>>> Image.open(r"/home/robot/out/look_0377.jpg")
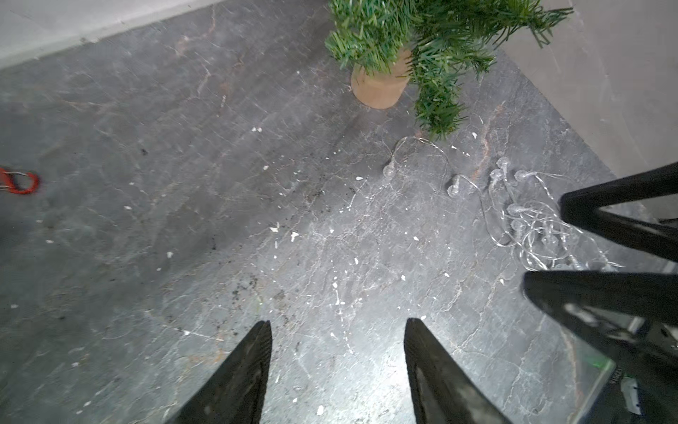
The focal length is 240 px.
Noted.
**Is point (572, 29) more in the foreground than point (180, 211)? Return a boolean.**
False

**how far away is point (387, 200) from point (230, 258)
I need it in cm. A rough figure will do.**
~20 cm.

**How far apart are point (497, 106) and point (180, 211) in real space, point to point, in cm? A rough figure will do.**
~49 cm.

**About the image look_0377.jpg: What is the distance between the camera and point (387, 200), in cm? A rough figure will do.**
~32 cm.

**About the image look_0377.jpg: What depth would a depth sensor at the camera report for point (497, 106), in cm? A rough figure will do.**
~40 cm.

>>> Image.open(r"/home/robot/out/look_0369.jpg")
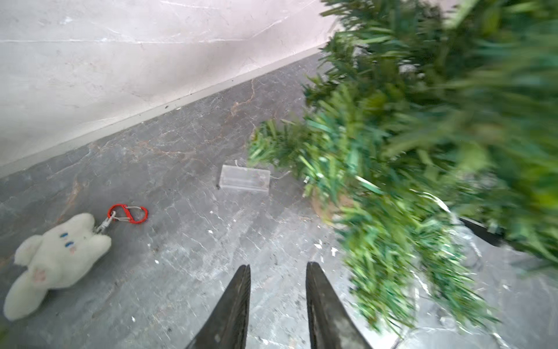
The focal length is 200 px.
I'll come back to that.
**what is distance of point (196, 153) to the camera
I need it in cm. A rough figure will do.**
~34 cm.

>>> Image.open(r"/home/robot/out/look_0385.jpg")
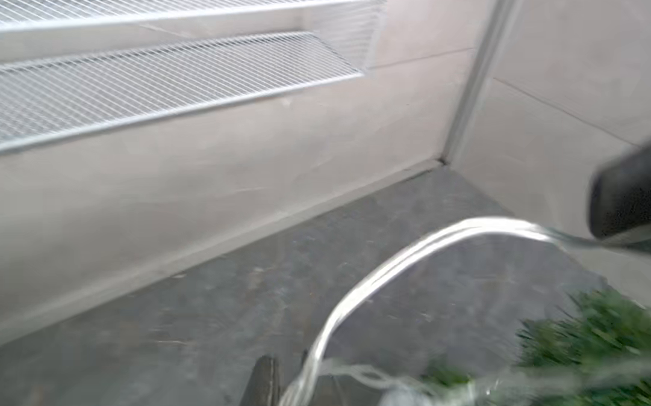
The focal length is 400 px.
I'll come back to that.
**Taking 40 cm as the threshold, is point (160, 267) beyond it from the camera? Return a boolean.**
True

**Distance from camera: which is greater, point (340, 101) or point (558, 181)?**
Point (558, 181).

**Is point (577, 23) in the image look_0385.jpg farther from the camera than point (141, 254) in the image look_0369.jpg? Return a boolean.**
True

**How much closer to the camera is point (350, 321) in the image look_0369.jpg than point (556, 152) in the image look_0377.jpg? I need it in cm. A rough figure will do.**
33 cm.

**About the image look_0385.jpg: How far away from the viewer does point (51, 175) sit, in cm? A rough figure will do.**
~41 cm.

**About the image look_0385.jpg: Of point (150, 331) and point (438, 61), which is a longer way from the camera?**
Point (438, 61).

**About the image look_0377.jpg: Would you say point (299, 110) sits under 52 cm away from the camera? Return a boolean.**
True

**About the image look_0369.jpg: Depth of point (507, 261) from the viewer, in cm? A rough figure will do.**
~33 cm.

